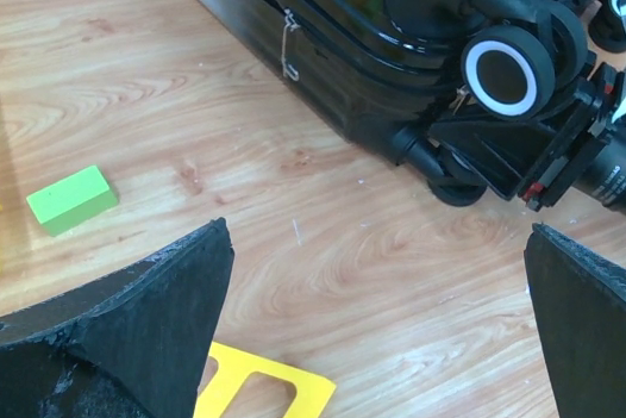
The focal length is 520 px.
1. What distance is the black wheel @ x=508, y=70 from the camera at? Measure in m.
roughly 0.272 m
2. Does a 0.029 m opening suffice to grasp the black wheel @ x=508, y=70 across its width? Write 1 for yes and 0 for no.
0
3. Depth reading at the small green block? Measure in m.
roughly 0.362 m
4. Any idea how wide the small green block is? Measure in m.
roughly 0.033 m
